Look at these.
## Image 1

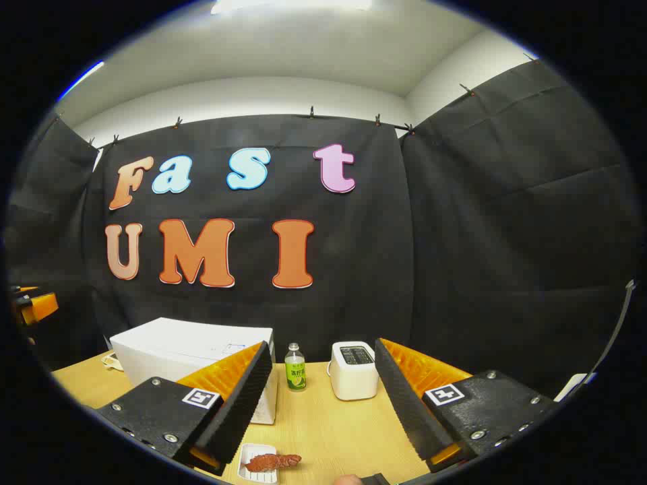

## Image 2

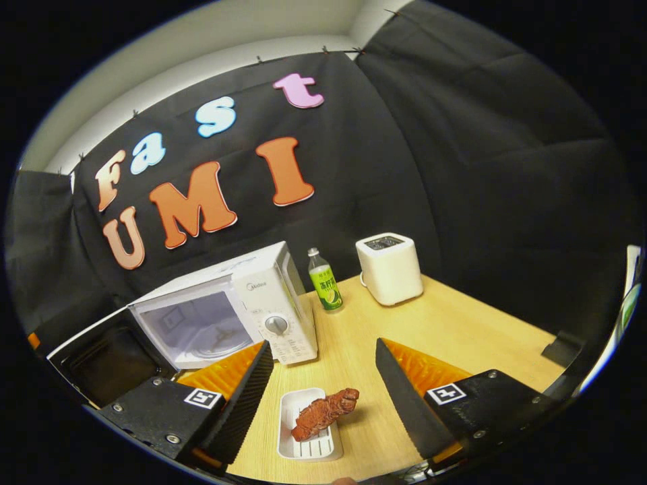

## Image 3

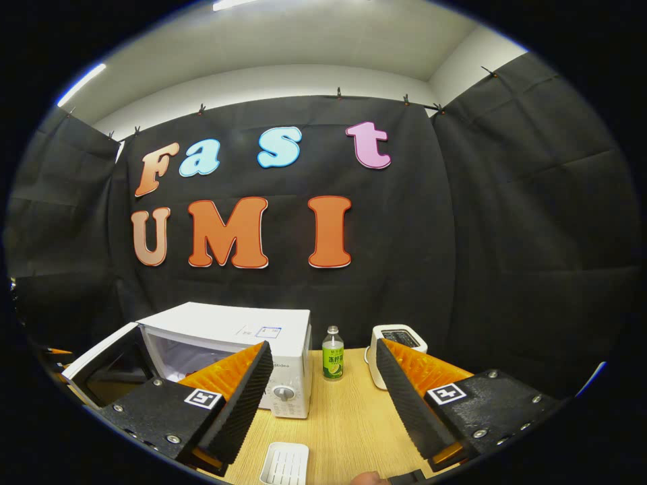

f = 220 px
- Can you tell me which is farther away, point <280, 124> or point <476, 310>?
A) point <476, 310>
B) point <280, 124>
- B
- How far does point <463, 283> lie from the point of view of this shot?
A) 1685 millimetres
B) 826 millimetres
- B
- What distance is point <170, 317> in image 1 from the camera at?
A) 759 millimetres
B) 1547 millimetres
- A
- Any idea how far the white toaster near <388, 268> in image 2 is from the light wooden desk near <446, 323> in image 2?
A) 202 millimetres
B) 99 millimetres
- A
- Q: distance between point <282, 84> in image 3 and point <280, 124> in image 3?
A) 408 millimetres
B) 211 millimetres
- A
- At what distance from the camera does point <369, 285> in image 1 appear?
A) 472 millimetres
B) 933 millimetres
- B
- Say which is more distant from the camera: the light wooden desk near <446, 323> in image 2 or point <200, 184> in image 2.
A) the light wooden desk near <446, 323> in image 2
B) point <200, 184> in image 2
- B
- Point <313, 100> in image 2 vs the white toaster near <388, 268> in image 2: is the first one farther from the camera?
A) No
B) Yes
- B
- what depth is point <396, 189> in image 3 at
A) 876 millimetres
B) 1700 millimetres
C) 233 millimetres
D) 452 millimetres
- A
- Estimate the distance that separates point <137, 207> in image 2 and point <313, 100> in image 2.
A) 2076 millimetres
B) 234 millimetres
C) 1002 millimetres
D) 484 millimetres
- C
